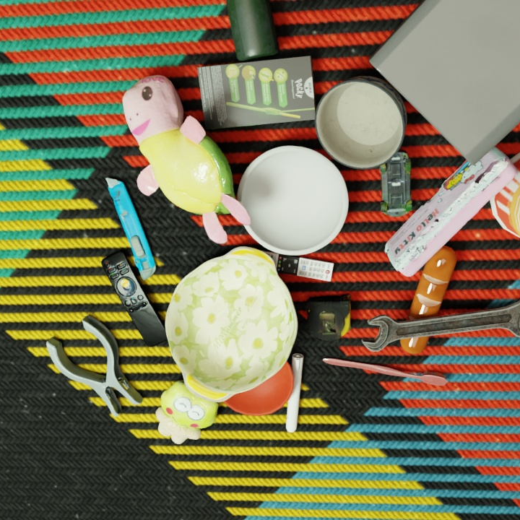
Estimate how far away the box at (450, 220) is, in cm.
86.8
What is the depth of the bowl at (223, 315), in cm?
94.0
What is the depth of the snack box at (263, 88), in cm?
87.1
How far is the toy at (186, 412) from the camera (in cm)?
103.0
